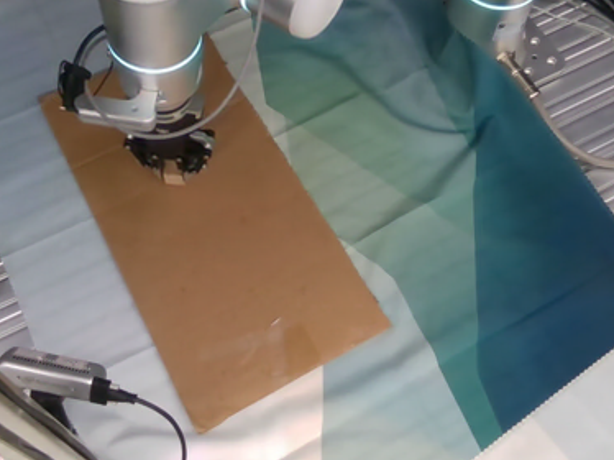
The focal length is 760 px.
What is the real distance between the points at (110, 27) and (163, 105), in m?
0.13
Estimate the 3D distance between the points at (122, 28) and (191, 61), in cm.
9.7
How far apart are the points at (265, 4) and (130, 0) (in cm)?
14.4
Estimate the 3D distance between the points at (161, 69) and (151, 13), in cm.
9.2
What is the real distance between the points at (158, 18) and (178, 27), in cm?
2.9
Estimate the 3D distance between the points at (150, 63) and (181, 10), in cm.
7.8
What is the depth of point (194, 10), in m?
0.75
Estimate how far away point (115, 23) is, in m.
0.74
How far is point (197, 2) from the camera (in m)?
0.75
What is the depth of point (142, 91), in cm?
83.5
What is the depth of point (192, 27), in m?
0.77
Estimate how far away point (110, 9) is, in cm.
72.6
